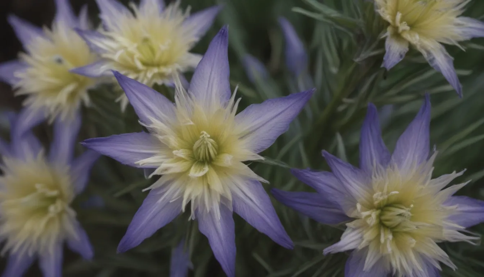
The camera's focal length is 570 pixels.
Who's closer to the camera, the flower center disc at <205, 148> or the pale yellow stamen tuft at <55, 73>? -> the flower center disc
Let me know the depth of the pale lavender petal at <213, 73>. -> about 18.9 centimeters
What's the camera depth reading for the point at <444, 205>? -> about 19.2 centimeters
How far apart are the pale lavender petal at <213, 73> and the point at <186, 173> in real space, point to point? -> about 3.4 centimeters
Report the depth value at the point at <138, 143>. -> about 18.7 centimeters
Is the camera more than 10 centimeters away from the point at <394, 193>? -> yes
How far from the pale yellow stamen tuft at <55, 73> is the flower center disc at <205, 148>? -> about 8.3 centimeters
